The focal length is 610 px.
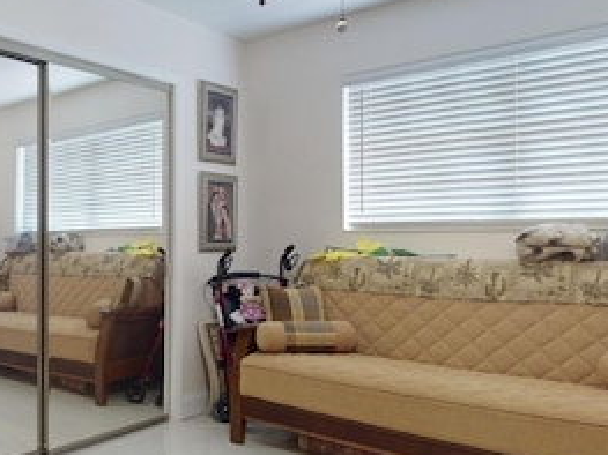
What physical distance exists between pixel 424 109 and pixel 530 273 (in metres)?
1.19

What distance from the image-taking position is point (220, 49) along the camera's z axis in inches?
174

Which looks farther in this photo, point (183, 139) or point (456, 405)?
point (183, 139)

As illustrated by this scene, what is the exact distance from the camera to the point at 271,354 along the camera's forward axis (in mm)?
3636

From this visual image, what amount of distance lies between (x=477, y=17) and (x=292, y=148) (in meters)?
1.34

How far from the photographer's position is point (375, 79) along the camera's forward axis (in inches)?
167

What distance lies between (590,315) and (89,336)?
8.64ft

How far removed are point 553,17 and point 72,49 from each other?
2577 millimetres

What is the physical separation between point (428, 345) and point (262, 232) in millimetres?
1429

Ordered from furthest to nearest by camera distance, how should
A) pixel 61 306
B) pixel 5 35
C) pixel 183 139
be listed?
1. pixel 183 139
2. pixel 61 306
3. pixel 5 35

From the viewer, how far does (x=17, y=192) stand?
10.6 ft

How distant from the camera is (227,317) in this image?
12.8ft

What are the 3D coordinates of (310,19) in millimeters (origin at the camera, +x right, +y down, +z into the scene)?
(2, -1396, 4313)

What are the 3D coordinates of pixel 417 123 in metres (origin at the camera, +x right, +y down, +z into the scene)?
(0.64, -0.64, 4.17)

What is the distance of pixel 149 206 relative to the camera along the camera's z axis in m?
3.92

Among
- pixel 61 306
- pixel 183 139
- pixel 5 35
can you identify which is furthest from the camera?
pixel 183 139

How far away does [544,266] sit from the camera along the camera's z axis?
3.62 m

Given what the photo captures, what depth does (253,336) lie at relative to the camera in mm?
3733

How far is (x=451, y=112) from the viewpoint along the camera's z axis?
4.09m

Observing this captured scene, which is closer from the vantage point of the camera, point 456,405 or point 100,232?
point 456,405

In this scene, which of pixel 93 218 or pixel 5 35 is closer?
pixel 5 35

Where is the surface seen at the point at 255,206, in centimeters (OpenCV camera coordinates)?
(-39, -15, 460)

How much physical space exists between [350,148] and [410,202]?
1.74 ft
